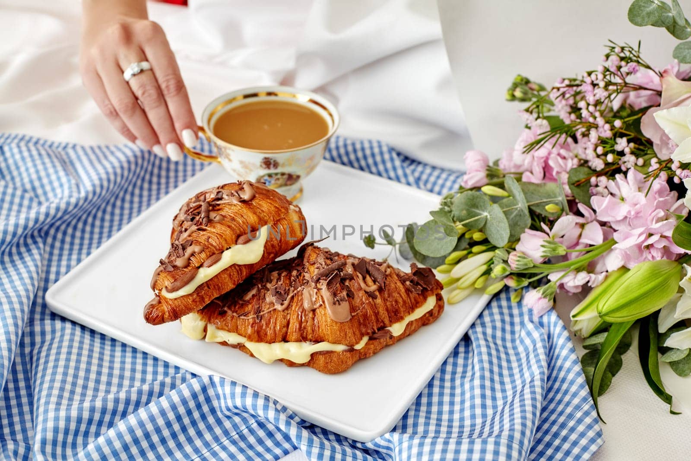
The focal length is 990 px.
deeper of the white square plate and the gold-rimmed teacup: The gold-rimmed teacup.
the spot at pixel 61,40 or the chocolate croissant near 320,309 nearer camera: The chocolate croissant near 320,309.
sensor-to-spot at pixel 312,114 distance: 74 cm.
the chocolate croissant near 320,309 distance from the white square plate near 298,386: 5 cm.
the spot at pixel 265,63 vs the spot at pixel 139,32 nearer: The spot at pixel 139,32.
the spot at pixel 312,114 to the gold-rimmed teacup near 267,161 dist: 7 cm.
